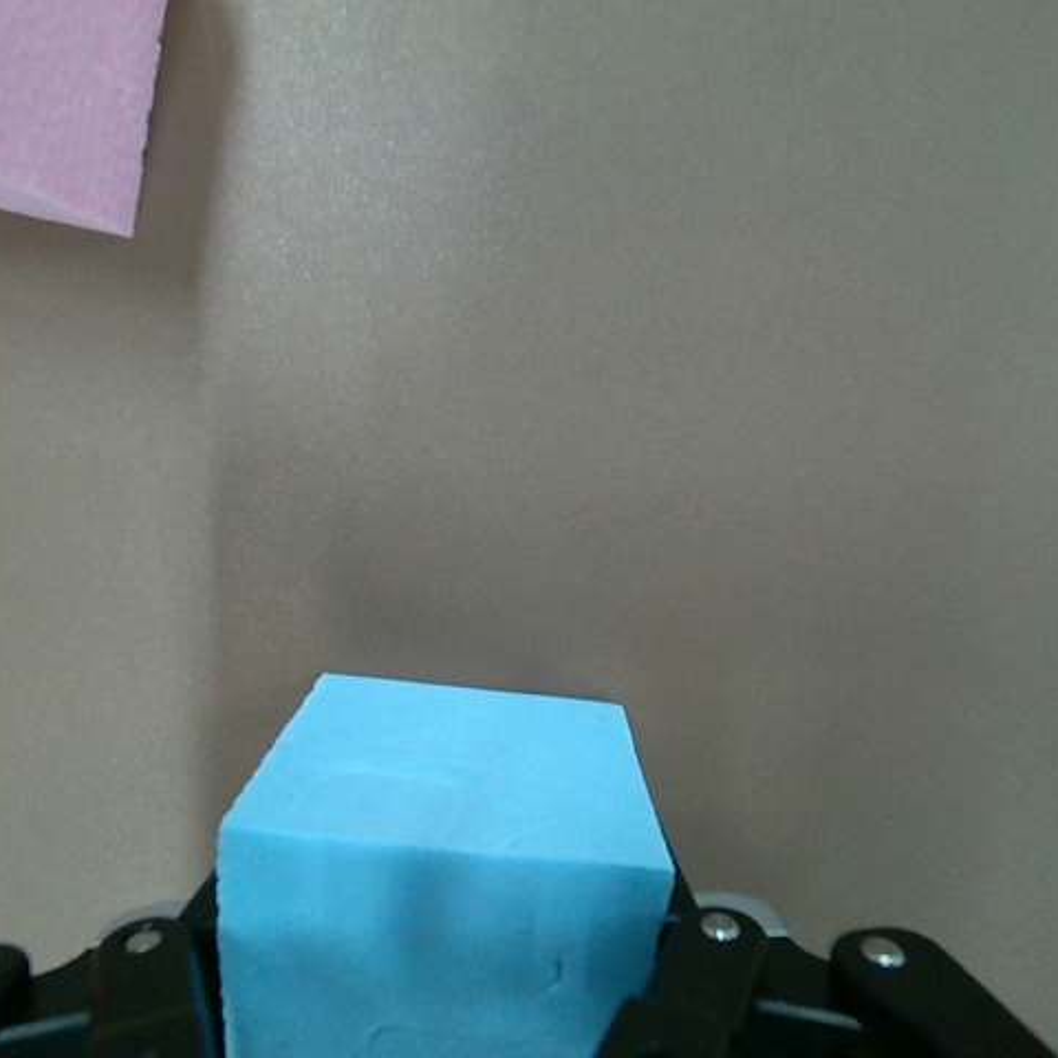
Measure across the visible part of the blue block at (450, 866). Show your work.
True size ≈ 5.9 cm
Edge pixels: (219, 866), (671, 866)
Apparent size = 671 − 219 = 452 px
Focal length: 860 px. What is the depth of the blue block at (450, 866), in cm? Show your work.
Distance = focal length × true size / apparent size = 860 × 5.9 / 452 = 11.2 cm
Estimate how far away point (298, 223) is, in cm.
15.7
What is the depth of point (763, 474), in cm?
16.4
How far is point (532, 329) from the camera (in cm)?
16.0
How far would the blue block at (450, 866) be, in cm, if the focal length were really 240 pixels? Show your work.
Distance = focal length × true size / apparent size = 240 × 5.9 / 452 = 3.1 cm
